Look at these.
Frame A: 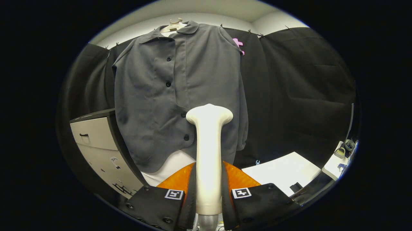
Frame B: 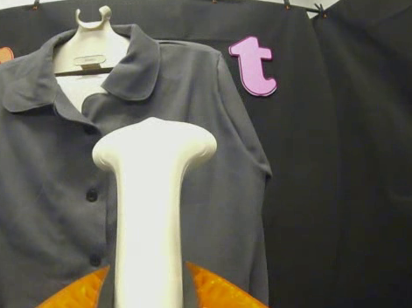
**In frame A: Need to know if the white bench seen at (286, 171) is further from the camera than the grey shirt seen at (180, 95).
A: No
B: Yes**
B

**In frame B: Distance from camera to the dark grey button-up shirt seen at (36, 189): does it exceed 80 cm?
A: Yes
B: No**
B

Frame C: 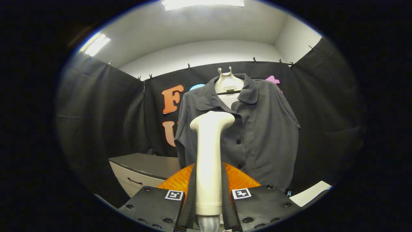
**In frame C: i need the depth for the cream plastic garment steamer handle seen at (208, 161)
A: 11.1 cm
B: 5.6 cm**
A

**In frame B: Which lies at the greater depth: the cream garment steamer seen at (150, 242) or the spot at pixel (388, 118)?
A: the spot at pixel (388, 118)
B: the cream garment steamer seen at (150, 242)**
A

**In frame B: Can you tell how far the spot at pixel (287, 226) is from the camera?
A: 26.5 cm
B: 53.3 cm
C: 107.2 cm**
C

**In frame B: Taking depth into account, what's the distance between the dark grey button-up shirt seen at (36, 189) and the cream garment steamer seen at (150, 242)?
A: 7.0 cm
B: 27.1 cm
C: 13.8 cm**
B

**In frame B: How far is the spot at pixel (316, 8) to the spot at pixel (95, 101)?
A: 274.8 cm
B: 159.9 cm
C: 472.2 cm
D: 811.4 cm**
B

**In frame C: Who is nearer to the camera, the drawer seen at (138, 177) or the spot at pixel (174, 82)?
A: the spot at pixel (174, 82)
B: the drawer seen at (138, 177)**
B

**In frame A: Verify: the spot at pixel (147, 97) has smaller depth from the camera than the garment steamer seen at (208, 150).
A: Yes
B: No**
B

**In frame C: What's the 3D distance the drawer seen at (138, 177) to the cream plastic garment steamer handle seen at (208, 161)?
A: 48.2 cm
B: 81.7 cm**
A

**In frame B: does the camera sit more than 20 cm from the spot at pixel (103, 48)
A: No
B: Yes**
B

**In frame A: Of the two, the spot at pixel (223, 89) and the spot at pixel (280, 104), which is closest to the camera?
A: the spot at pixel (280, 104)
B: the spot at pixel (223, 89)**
B

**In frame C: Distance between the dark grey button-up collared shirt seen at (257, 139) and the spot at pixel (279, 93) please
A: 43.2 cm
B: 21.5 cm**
B

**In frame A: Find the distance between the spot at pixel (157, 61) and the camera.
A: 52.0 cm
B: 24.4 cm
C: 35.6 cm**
B

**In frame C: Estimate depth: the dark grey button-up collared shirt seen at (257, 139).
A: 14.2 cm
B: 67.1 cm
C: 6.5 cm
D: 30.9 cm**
D

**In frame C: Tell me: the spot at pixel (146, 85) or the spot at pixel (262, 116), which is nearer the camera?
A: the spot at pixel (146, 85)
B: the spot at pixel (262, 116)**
B

